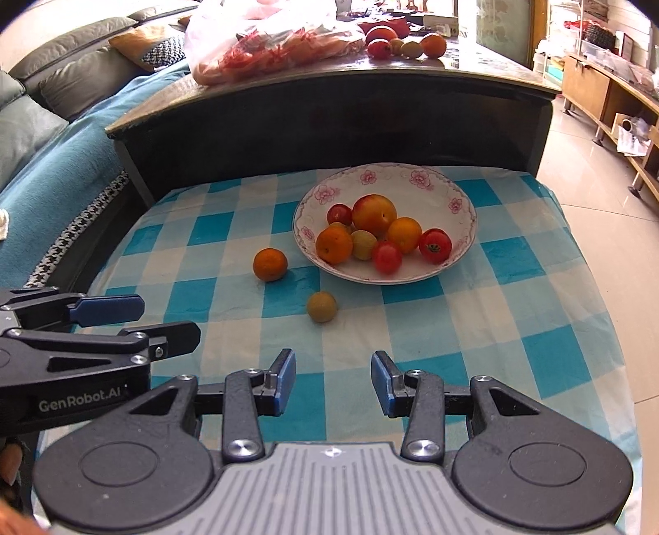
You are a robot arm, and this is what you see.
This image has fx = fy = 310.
[request] Which one is more distant from the lens: the small yellow-green fruit near 321,307 or pixel 260,77?
[reply] Pixel 260,77.
[request] How much distance separates the camera from the orange near 270,264?
[reply] 28.3 centimeters.
[request] Please report the distance between the lens and the blue-and-white checked cloth near 514,288.
[reply] 25.0 centimeters.
